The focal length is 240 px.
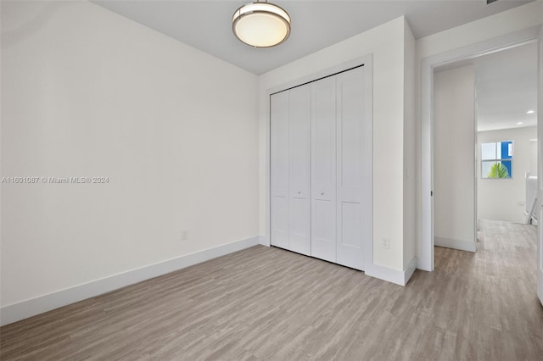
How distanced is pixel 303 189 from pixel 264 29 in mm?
2093

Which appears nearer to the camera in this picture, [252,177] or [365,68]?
[365,68]

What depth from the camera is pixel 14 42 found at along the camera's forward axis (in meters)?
1.89

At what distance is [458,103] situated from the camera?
358 cm

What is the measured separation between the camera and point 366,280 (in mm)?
2580

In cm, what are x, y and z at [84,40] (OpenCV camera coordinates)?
(-176, -132, 223)

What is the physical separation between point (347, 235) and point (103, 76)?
3165 mm

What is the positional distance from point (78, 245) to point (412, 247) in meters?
3.53

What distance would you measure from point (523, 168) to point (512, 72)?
591 cm

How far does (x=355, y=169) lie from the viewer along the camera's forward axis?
9.36 ft

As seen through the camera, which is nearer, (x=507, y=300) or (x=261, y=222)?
(x=507, y=300)

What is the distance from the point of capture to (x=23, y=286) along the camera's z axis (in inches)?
75.9

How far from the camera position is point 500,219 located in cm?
781

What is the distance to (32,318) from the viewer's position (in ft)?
6.37

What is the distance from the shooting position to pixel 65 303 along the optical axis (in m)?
2.12

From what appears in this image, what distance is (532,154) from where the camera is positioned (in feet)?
24.3

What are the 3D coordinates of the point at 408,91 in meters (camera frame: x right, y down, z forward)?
(1.50, -0.98, 2.58)

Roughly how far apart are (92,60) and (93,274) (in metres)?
2.06

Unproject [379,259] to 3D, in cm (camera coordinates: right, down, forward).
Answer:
(120, 88, 262)

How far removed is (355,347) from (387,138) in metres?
1.98

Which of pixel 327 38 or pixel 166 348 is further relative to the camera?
pixel 327 38

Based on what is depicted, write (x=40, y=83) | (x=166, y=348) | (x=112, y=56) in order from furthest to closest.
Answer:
(x=112, y=56) → (x=40, y=83) → (x=166, y=348)

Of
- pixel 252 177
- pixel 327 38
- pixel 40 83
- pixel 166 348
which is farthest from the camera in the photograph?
pixel 252 177
